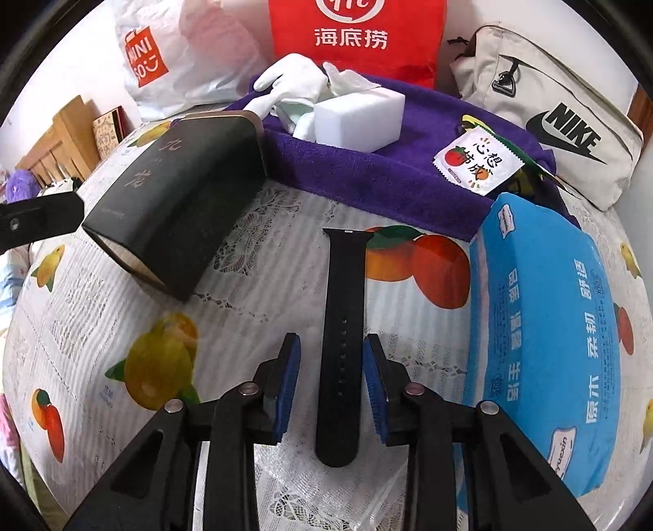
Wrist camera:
Locate a black watch strap and estimate the distance from the camera (mm). (Use "NOT_FOUND" if it's out of view.)
<341, 339>, 127 millimetres
Ranking the spot at pixel <372, 157> and the spot at pixel <398, 479> by distance from the camera, which comes out farther?
The spot at pixel <372, 157>
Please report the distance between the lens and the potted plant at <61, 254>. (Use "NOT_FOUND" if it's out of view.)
NOT_FOUND
